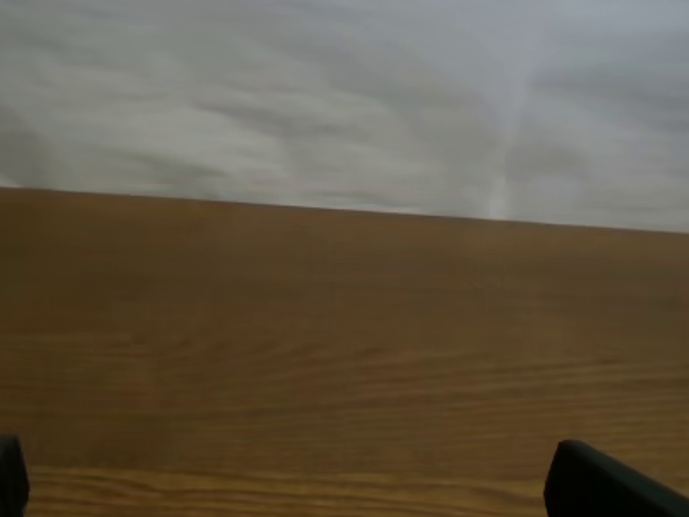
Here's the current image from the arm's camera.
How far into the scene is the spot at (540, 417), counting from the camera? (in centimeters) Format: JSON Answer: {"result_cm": 38.2}
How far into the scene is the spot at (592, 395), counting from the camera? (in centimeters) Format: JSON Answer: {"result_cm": 41.2}
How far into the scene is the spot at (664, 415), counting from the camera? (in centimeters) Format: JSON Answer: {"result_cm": 40.5}
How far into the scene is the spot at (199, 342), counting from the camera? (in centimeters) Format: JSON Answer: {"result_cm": 40.1}
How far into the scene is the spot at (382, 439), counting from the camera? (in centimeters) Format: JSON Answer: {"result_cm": 34.2}
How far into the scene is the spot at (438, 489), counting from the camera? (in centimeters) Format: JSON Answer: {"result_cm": 31.6}
